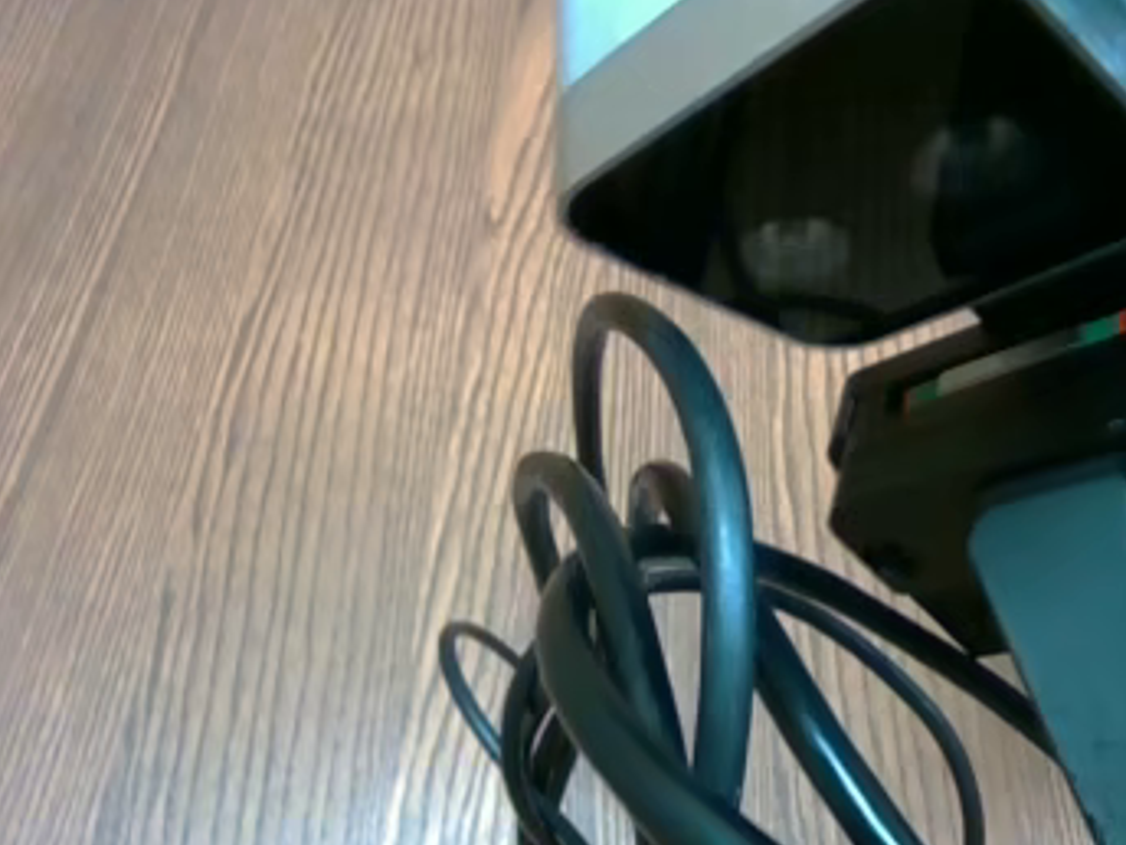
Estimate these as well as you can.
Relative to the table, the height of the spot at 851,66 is 16 inches.
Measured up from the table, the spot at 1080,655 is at 14 inches.
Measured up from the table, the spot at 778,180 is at 15 inches.
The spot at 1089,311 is 14 inches above the table.
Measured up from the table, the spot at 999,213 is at 15 inches.
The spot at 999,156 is 15 inches above the table.
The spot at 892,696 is 0 inches above the table.
